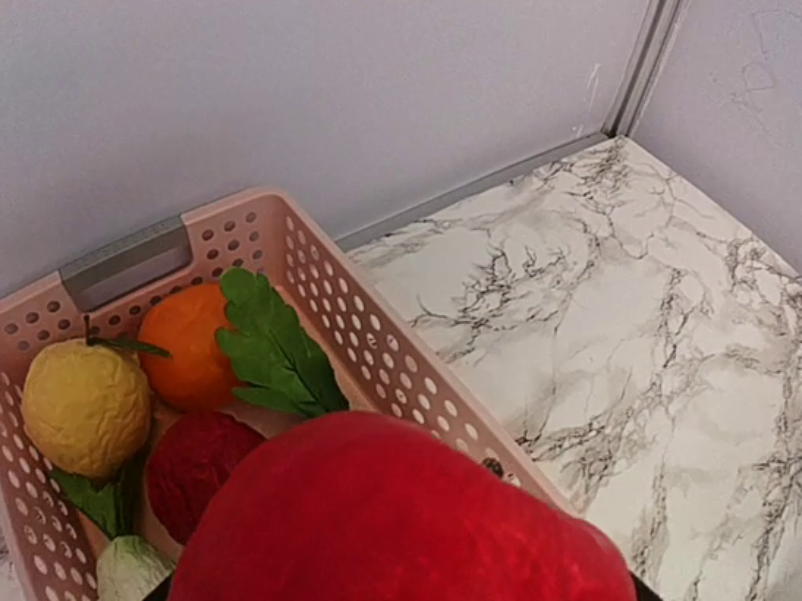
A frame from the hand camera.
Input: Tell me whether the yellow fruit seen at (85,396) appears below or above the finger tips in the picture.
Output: above
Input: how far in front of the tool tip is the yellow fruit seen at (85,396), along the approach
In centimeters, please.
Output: 10.4 centimeters
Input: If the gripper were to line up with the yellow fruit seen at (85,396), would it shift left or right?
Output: left
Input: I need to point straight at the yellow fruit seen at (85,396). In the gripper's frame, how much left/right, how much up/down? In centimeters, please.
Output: left by 14.9 centimeters, then down by 3.6 centimeters
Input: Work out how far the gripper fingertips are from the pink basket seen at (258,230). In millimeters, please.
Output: 252 millimeters
